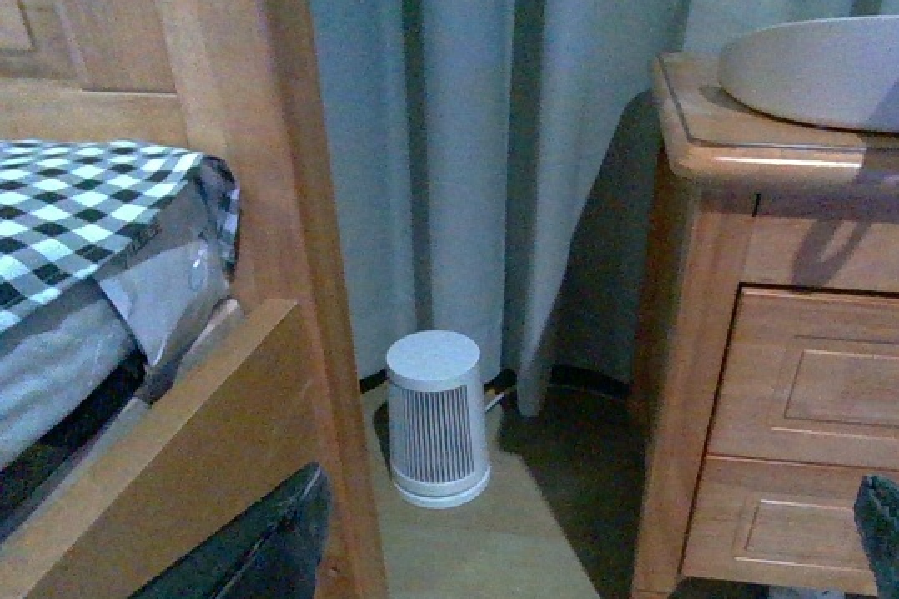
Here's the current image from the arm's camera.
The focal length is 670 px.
Operator: I need the distance from the fingertips to the checked cloth @ (79, 202). Give it in cm. Digits only.
Robot: 32.2
Operator: State whether the wooden nightstand @ (854, 302) appears left or right of the gripper.
Robot: right
Operator: What is the projected distance from the fingertips to the wooden nightstand @ (854, 302) along the approach direction? Give it in cm. Digits only.
Robot: 31.5
